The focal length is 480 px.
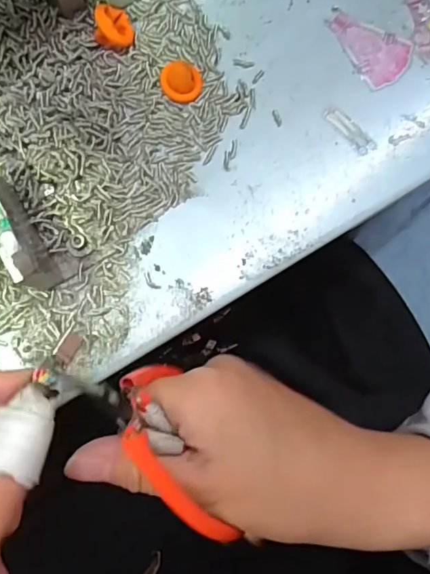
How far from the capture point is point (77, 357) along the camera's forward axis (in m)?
0.220

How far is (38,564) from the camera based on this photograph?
419 mm

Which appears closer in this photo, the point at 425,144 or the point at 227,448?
the point at 227,448

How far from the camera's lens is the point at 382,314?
0.458 metres

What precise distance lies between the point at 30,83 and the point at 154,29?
0.065 meters

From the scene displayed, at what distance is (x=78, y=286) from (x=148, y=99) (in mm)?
95

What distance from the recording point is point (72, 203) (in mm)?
221

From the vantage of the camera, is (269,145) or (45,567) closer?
(269,145)

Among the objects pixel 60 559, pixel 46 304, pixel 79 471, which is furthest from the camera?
pixel 60 559

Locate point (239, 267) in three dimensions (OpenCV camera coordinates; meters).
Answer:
(0.012, -0.009, 0.226)

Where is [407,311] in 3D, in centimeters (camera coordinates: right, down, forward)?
(18.2, 2.3, 45.3)

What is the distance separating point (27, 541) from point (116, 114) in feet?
1.258

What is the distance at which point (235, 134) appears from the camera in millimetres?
232

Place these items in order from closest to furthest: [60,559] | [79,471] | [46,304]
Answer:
[79,471], [46,304], [60,559]

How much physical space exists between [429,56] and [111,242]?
181mm

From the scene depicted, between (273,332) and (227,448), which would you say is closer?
(227,448)

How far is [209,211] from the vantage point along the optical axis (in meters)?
0.229

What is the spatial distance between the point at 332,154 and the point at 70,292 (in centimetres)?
14.1

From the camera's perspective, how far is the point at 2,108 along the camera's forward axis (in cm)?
22.5

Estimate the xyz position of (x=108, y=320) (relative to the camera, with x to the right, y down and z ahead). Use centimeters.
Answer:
(-4.9, 1.5, 22.2)

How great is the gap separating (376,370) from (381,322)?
46mm

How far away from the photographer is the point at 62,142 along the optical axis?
0.734 feet

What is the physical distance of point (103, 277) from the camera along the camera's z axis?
0.223 metres
